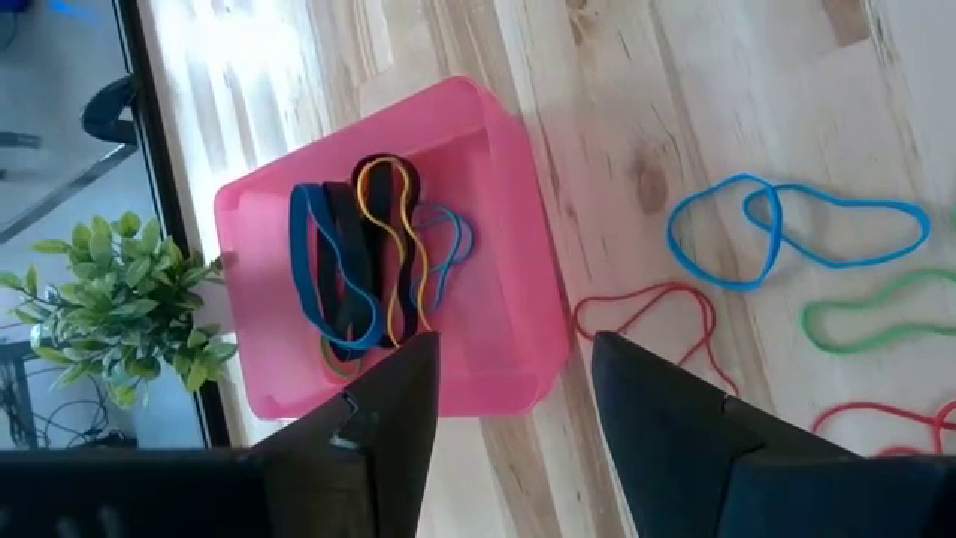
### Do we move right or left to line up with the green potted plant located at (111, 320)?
Left.

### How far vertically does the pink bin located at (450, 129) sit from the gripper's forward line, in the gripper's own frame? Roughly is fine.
Up: 4 cm.

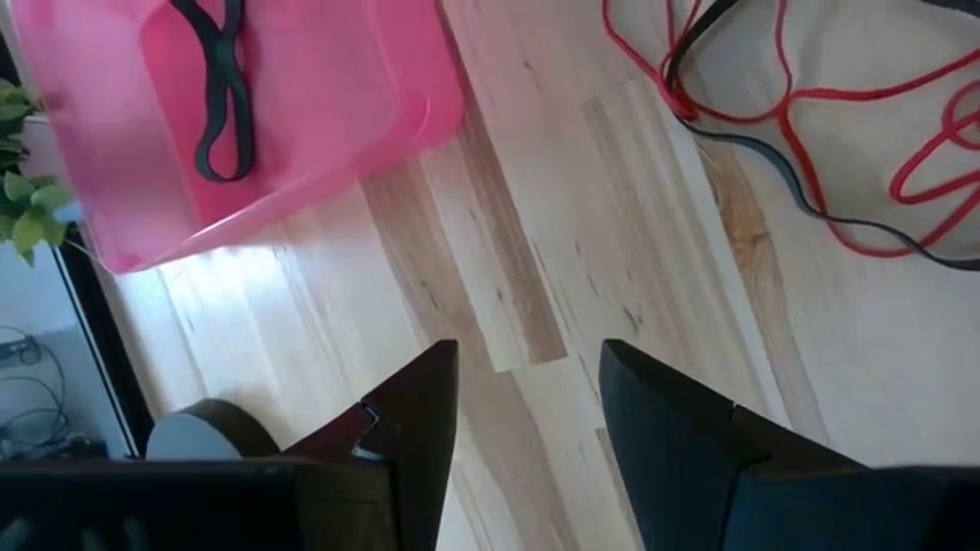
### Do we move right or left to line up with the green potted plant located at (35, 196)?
Left.

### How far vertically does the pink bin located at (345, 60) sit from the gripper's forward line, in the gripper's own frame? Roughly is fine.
Up: 8 cm.

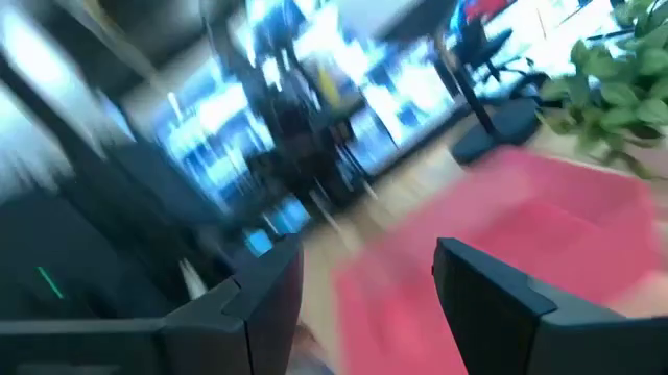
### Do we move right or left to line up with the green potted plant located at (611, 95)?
Right.

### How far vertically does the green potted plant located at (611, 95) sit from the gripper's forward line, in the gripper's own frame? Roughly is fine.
Up: 3 cm.

